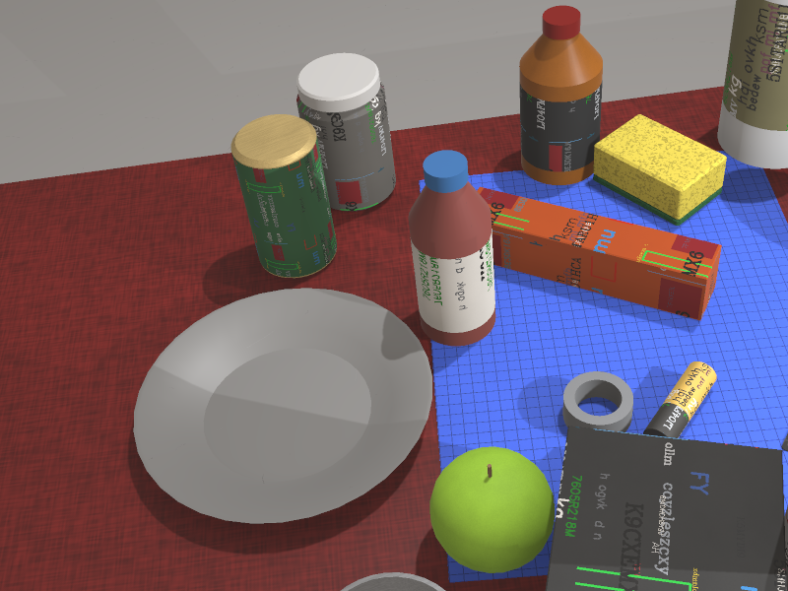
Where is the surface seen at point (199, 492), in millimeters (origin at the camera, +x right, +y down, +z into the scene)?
(-130, 132, 715)

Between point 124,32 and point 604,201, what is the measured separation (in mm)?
2364

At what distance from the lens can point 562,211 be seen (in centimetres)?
83.6

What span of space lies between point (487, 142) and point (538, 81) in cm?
12.8

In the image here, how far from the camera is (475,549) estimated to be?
630 mm

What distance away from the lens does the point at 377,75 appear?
0.86m

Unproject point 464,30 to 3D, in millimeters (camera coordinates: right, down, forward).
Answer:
(185, -697, 2812)

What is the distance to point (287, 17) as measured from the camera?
294.9 centimetres

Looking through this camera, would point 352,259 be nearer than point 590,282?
No

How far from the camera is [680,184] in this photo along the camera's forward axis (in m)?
0.85

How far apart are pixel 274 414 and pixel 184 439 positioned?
0.216ft

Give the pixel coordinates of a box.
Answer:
(603, 254)

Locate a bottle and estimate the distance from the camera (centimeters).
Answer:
(452, 253), 74.0 centimeters

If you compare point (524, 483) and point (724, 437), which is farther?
point (724, 437)

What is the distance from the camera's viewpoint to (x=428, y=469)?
0.73 m

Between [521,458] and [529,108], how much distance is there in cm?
34.7

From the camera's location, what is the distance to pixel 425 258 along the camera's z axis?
75.3 cm

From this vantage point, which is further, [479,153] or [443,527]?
[479,153]

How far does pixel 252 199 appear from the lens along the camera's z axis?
82.4cm
